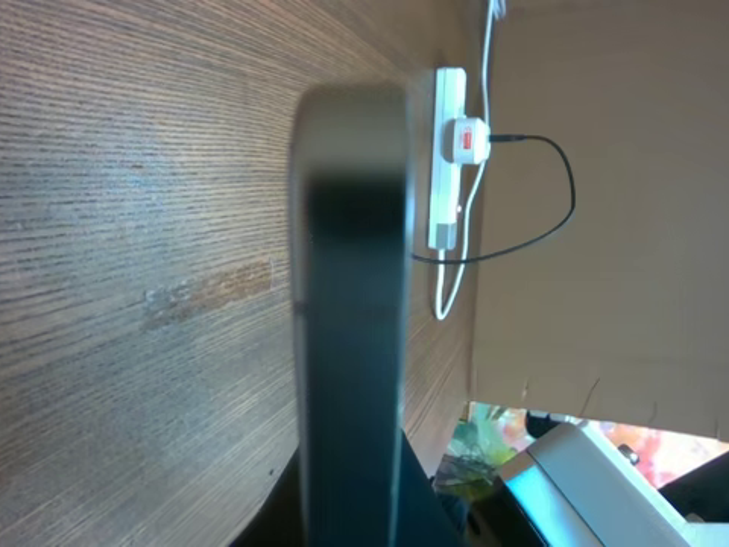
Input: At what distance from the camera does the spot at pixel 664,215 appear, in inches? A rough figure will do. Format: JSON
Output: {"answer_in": 33}
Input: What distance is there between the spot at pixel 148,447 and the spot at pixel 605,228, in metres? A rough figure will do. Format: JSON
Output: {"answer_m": 0.87}
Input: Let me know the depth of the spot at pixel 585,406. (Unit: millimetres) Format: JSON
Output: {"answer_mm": 956}
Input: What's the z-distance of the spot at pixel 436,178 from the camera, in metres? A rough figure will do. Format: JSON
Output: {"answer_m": 0.56}
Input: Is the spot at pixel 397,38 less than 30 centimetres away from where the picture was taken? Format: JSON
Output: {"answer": false}
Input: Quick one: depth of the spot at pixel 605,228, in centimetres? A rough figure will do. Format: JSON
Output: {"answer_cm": 87}
